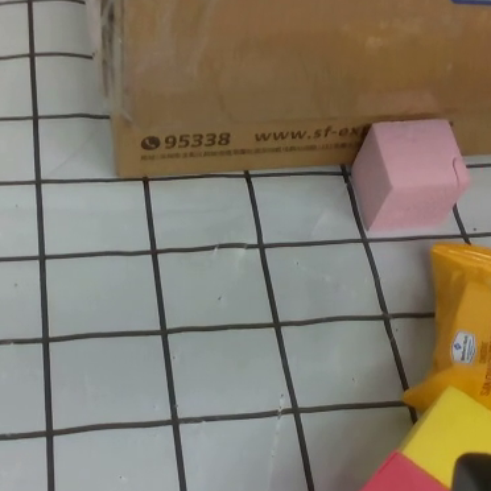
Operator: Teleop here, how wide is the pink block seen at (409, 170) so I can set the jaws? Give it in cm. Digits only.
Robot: 5.4
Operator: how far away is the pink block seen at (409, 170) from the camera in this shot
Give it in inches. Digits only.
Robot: 14.1
